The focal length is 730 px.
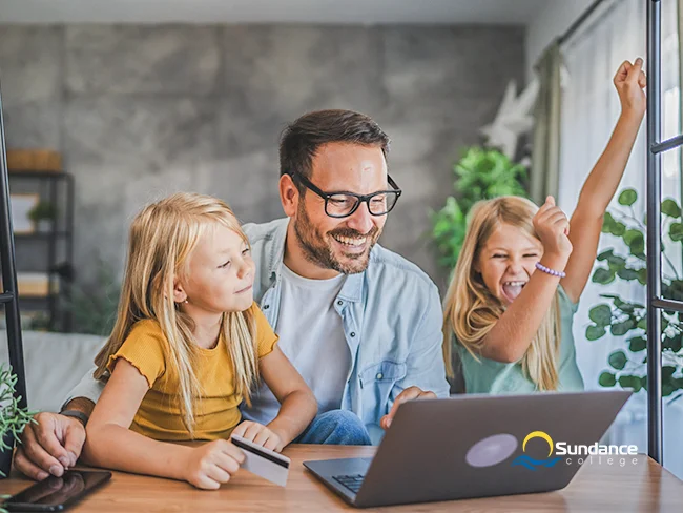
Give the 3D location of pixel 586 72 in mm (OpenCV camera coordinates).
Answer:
(1260, -947, 3756)

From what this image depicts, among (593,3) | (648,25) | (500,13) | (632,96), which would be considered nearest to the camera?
(648,25)

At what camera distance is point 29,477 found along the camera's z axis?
3.60 ft

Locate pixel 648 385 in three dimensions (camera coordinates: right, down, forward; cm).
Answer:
(56, 23, 133)

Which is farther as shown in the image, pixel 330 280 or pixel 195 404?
pixel 330 280

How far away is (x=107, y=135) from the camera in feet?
17.3

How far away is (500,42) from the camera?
5.26m

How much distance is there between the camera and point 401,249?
520cm

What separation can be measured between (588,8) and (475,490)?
129 inches

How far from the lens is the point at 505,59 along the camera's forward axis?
5.26m

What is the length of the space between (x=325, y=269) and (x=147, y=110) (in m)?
3.95

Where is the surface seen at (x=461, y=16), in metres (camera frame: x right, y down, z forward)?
(0.83, -1.66, 5.07)

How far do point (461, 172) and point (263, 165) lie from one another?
1.51m

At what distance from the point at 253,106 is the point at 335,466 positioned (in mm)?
4415

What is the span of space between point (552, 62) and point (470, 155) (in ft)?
2.41

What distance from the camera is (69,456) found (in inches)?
44.1

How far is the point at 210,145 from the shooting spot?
208 inches

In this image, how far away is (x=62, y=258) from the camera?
5.37 meters

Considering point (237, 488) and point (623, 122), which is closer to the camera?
point (237, 488)

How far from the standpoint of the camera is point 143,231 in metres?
1.41

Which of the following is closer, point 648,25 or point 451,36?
point 648,25

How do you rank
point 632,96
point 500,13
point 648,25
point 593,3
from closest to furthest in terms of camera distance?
point 648,25, point 632,96, point 593,3, point 500,13

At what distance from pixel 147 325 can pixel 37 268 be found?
4.40 meters
